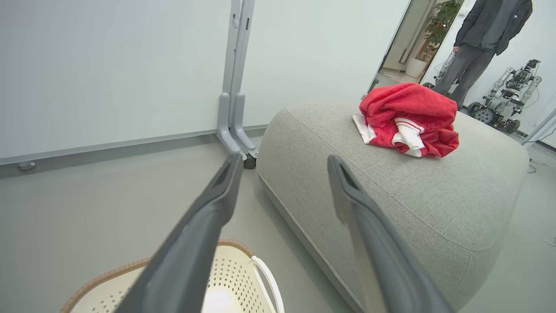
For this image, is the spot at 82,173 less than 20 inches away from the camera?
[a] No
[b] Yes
[a]
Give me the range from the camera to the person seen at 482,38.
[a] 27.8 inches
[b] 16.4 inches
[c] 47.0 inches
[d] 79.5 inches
[d]
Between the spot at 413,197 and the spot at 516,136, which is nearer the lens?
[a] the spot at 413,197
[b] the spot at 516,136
[a]
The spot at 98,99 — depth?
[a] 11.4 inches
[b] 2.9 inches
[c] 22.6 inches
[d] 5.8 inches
[c]
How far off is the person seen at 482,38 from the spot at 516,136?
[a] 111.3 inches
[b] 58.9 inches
[b]
